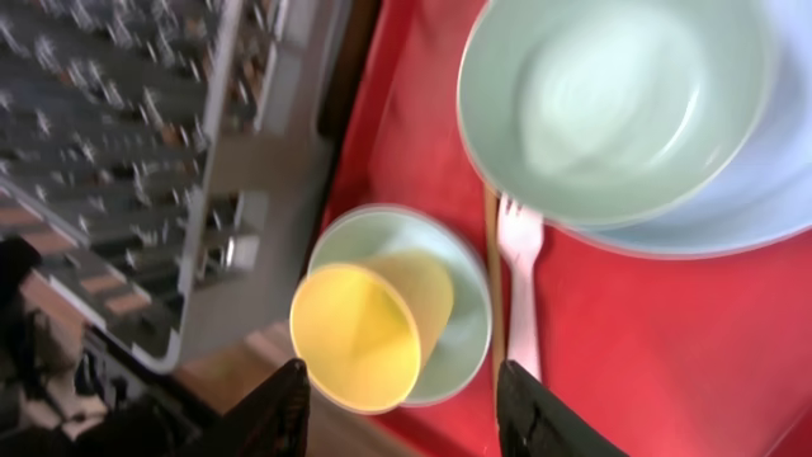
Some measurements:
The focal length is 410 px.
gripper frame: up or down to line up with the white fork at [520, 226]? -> Down.
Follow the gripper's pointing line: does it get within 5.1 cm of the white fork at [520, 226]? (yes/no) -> No.
